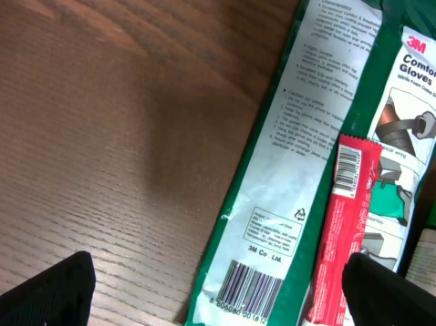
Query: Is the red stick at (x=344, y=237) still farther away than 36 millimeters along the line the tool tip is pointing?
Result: yes
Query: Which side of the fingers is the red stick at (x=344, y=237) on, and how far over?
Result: 3 inches to the right
